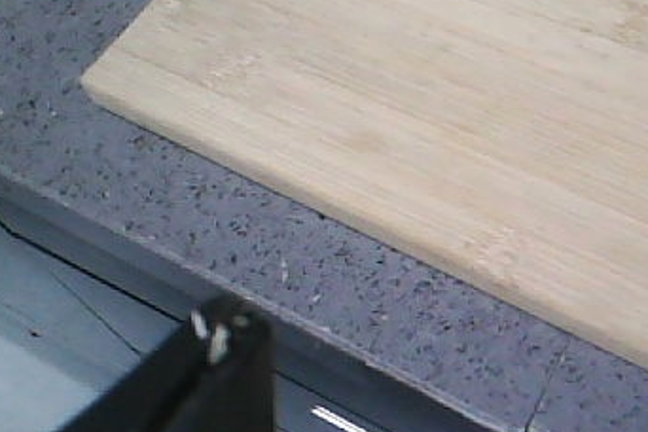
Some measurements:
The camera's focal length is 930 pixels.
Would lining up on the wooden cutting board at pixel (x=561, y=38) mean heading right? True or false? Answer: True
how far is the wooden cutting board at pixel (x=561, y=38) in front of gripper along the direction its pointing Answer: 10.0 inches
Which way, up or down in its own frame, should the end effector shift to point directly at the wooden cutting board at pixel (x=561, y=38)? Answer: Down
